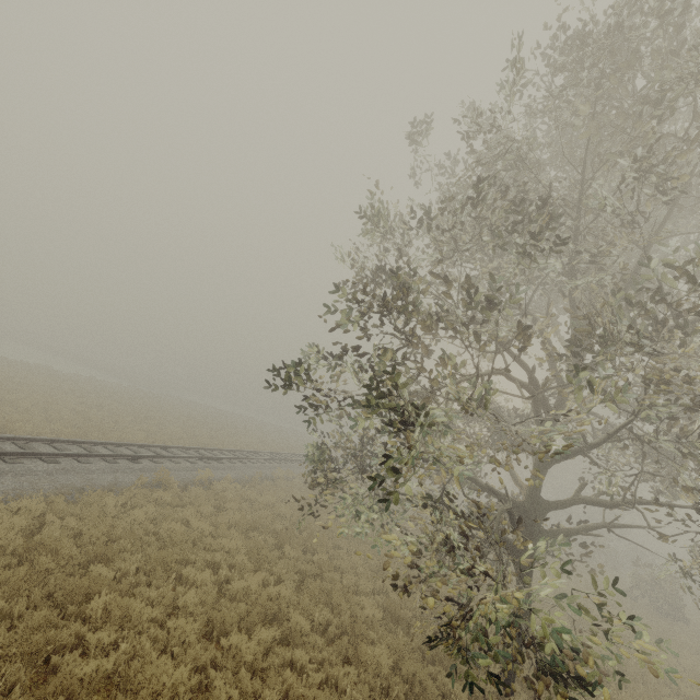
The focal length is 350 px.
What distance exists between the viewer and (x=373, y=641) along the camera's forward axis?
28.6 feet

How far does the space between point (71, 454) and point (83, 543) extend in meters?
5.18

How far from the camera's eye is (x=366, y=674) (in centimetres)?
715

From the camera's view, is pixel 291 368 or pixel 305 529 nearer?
pixel 291 368

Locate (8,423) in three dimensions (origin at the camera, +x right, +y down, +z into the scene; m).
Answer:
(-13.64, 2.95, 13.97)

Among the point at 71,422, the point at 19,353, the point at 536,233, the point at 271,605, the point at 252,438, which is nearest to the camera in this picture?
the point at 536,233

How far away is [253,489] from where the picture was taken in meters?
17.9

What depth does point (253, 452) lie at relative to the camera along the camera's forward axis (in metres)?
25.3

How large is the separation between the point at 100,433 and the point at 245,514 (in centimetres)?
923

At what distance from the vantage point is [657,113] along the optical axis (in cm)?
613

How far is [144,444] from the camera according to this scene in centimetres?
1672

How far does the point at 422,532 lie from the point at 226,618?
4432 millimetres

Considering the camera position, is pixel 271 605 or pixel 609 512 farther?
pixel 609 512

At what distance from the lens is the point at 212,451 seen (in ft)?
69.5

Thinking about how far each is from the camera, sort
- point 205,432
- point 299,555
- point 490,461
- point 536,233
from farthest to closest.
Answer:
point 205,432, point 299,555, point 536,233, point 490,461

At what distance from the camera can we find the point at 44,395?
21969 mm

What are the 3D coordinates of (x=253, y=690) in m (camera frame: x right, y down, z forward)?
(-1.67, 5.88, 6.04)

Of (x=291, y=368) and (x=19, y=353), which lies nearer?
(x=291, y=368)

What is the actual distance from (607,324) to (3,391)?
93.0 feet

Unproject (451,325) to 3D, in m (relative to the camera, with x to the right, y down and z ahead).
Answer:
(1.99, -0.48, 6.89)

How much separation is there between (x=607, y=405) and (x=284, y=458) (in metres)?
24.3

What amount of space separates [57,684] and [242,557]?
5421 millimetres

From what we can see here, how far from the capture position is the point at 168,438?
22953 millimetres
